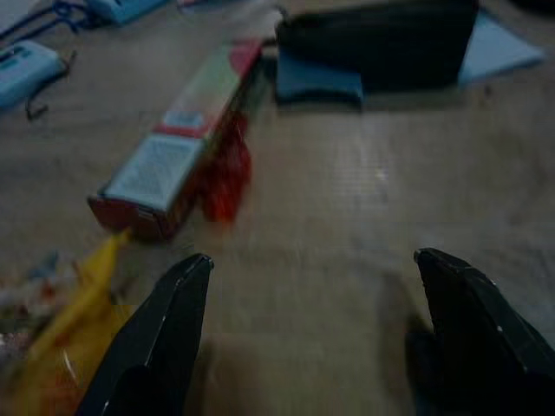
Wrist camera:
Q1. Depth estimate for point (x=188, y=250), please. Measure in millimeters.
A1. 152 millimeters

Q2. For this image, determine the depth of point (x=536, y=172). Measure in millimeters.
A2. 149 millimeters

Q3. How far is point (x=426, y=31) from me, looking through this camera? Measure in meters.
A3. 0.178 meters

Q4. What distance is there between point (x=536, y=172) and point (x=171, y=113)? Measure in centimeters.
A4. 16.6 centimeters

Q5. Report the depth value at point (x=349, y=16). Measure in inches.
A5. 7.5 inches

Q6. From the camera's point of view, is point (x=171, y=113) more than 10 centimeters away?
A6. yes

